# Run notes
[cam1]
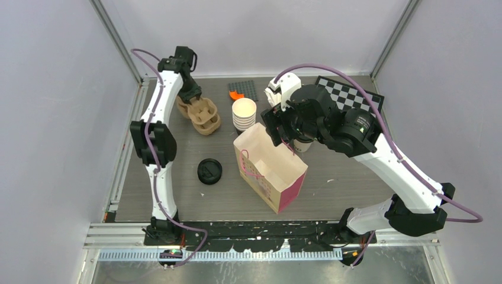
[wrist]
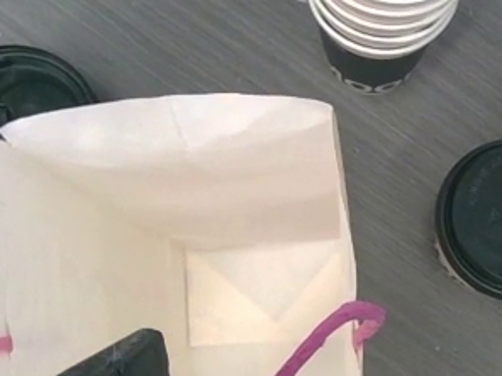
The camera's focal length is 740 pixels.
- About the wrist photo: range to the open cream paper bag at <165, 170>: 0.294 m
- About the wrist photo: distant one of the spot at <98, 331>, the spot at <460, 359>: The spot at <460, 359>
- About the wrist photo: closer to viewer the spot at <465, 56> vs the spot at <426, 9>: The spot at <426, 9>
